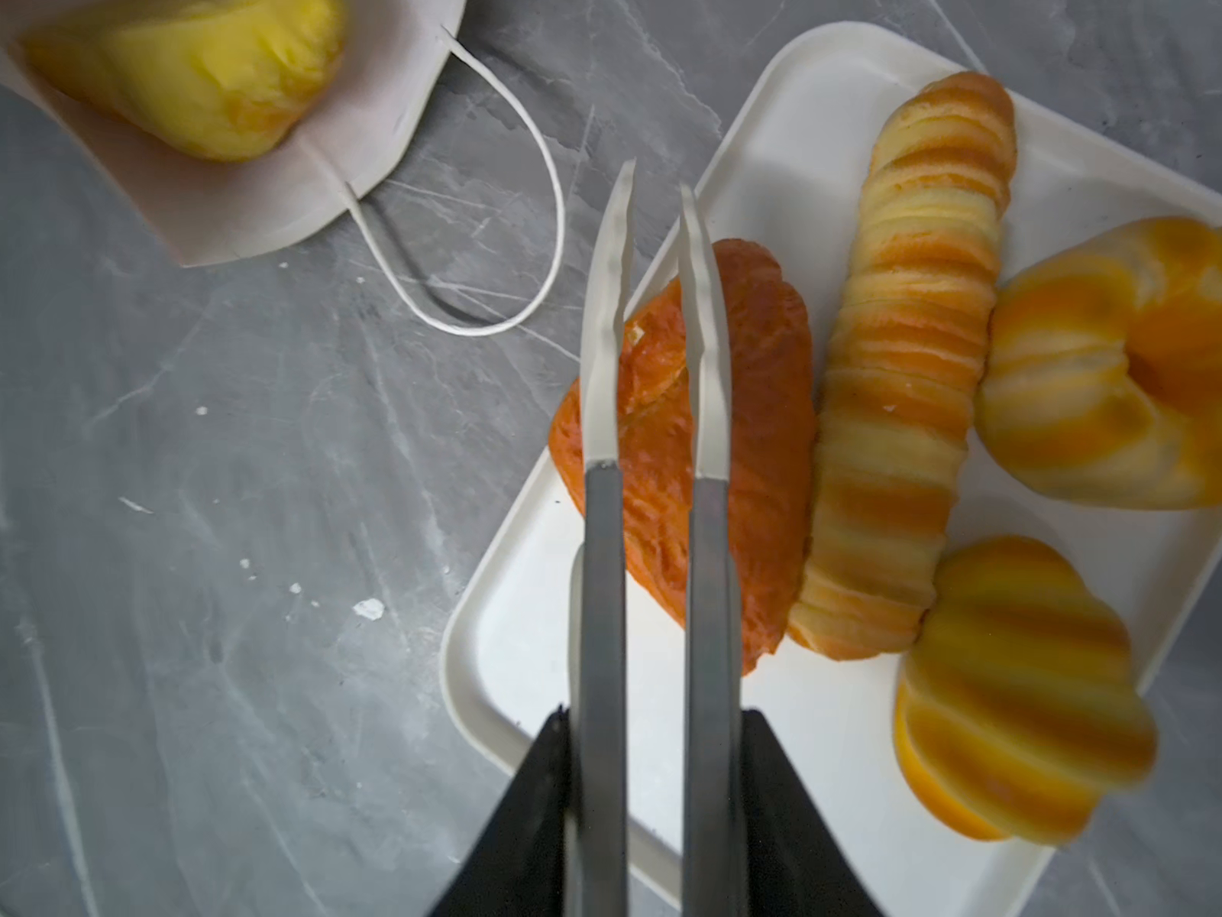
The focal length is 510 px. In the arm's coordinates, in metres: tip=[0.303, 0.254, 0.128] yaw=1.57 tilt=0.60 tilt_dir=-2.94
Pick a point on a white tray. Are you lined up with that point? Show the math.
White tray: pixel (783, 176)
Where the gripper would land if lowered vertically: (646, 736)
Gap right in the picture: about 0.043 m
Gap up in the picture: about 0.166 m
Picture right, in the arm's axes = (cos(yaw), sin(yaw)) = (cos(1.57), sin(1.57)) = (0.001, 1.000)
Picture up, in the arm's axes = (-sin(yaw), cos(yaw)) = (-1.000, 0.001)
Move = gap right * picture right + gap up * picture up = 0.043 * (0.001, 1.000) + 0.166 * (-1.000, 0.001) = (-0.166, 0.043) m
New position = tip + move = (0.303, 0.254) + (-0.166, 0.043) = (0.137, 0.297) m
Distance to move = sqrt((-0.166)^2 + 0.043^2) = 0.171 m
Lined up (within 0.02 m)? 0.171 >= 0.02, so no
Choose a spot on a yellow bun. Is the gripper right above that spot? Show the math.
Yellow bun: pixel (1161, 390)
Where the gripper would land if lowered vertically: (646, 736)
Gap right in the picture: about 0.150 m
Gap up in the picture: about 0.072 m
Picture right, in the arm's axes = (cos(yaw), sin(yaw)) = (cos(1.57), sin(1.57)) = (0.001, 1.000)
Picture up, in the arm's axes = (-sin(yaw), cos(yaw)) = (-1.000, 0.001)
Move = gap right * picture right + gap up * picture up = 0.150 * (0.001, 1.000) + 0.072 * (-1.000, 0.001) = (-0.072, 0.150) m
New position = tip + move = (0.303, 0.254) + (-0.072, 0.150) = (0.231, 0.404) m
Distance to move = sqrt((-0.072)^2 + 0.150^2) = 0.166 m
Lined up (within 0.02 m)? 0.166 >= 0.02, so no
